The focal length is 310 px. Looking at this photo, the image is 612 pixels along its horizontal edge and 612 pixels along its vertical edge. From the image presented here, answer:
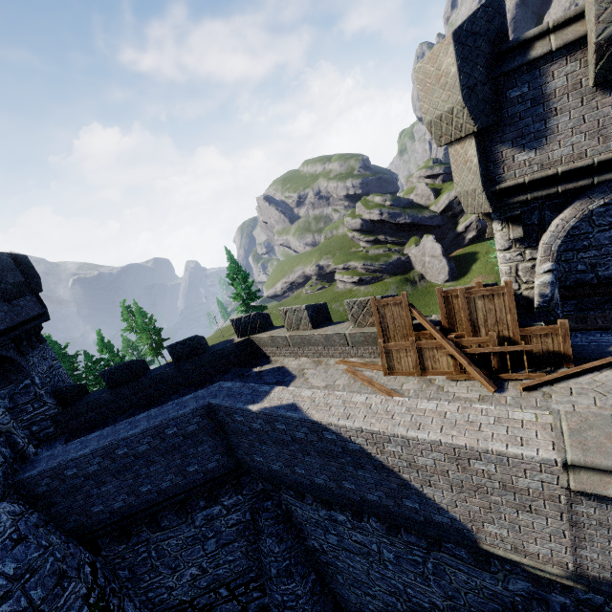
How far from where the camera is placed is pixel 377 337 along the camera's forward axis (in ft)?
32.4

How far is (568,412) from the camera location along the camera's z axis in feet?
16.0

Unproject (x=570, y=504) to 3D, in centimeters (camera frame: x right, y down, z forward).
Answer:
(391, 293, 452)

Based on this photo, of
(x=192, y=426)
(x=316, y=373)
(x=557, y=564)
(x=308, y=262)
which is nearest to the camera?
(x=557, y=564)

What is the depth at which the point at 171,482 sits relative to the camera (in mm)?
9648

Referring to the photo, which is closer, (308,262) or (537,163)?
(537,163)

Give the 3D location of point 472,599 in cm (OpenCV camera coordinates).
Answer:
(405, 711, 743)

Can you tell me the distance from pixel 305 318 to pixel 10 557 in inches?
390

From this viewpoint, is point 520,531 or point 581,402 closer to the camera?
point 520,531

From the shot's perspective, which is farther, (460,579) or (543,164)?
(460,579)

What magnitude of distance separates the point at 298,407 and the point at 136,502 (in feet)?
22.0

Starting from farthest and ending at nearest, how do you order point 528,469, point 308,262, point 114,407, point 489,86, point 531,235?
1. point 308,262
2. point 114,407
3. point 531,235
4. point 489,86
5. point 528,469

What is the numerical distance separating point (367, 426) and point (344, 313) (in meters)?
47.6

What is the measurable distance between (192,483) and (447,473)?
797cm

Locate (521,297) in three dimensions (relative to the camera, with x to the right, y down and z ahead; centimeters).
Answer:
(556, -21, 789)

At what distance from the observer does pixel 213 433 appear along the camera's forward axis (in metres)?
9.52

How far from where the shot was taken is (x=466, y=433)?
517cm

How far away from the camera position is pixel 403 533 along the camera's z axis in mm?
7766

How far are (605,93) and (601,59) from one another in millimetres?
661

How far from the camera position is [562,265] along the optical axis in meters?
10.4

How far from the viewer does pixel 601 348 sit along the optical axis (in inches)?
288

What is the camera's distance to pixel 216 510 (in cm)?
1078

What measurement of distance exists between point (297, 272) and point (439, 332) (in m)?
67.3
